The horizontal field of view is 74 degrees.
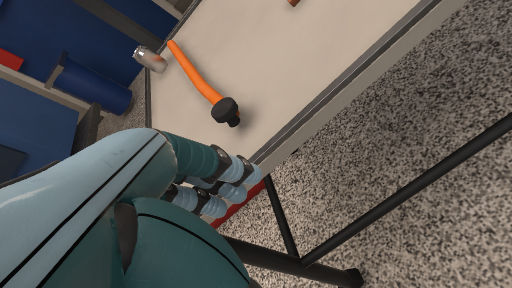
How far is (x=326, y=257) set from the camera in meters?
1.44

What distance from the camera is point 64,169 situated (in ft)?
0.26

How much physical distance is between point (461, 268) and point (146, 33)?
10.937ft

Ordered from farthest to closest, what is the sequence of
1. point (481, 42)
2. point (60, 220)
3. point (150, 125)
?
point (481, 42) > point (150, 125) > point (60, 220)

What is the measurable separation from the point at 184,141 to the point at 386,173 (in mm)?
1385

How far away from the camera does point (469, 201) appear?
1.14m

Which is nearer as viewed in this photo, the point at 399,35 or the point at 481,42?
the point at 399,35

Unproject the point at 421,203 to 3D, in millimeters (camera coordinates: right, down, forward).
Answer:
(609, 219, 1245)

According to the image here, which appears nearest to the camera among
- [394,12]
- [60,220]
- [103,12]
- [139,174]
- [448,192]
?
[60,220]

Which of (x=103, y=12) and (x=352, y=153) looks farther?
(x=103, y=12)

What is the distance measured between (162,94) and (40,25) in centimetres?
360.7

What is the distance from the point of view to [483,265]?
3.415ft

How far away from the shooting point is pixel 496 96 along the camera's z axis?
3.957ft

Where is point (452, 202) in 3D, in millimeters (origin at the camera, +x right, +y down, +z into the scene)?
(680, 203, 1172)

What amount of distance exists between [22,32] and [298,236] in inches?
156.76

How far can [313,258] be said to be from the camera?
41.02 inches

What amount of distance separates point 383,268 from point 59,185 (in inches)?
53.69

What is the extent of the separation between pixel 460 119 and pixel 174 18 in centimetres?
363.5

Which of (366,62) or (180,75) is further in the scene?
(180,75)

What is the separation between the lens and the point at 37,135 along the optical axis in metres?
2.24

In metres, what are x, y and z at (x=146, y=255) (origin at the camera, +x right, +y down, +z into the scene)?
(-0.024, 0.024, 0.073)

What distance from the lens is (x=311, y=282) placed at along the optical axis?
1440mm

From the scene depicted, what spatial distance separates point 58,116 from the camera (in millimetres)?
2484
